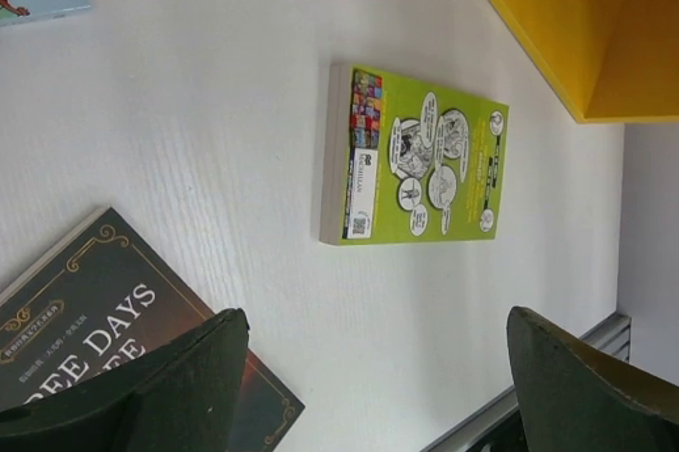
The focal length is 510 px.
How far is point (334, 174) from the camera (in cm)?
37.7
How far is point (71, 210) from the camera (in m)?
0.277
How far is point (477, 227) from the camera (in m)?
0.487
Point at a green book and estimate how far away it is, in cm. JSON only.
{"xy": [416, 147], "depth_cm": 41.4}
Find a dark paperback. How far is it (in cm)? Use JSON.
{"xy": [101, 301], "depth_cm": 28.3}
